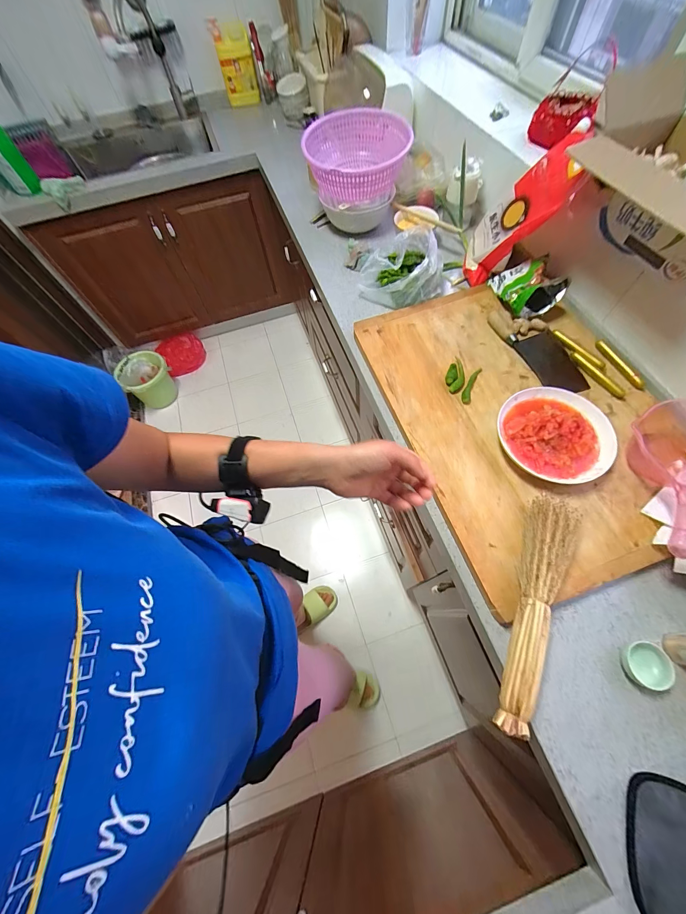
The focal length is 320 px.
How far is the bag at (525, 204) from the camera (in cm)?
80.2
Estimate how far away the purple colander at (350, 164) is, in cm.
99.9
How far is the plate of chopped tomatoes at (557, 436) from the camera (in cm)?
62.7
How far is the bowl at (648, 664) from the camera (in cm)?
48.6
